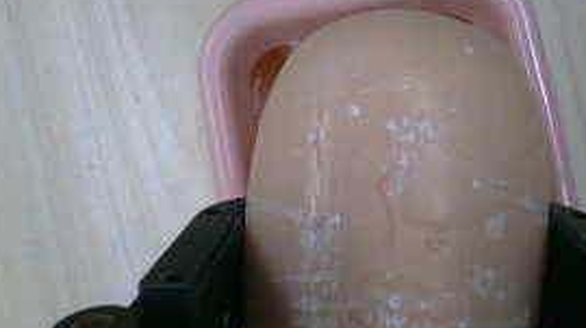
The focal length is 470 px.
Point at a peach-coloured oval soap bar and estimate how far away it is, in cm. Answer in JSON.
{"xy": [398, 192], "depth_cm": 7.2}
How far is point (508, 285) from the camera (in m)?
0.076
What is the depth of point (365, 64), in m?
0.074
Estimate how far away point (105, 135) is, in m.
0.148
